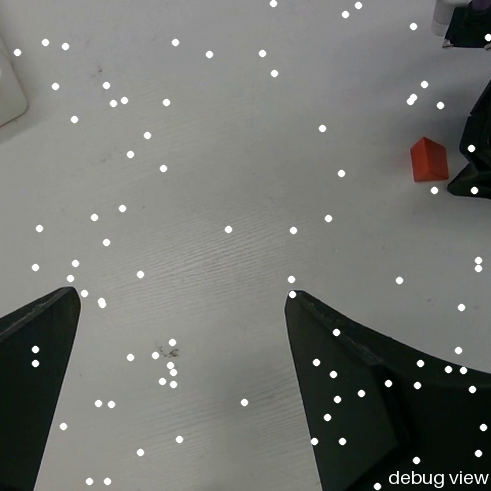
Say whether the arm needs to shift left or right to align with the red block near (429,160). right
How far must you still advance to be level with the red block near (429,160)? approx. 7.1 inches
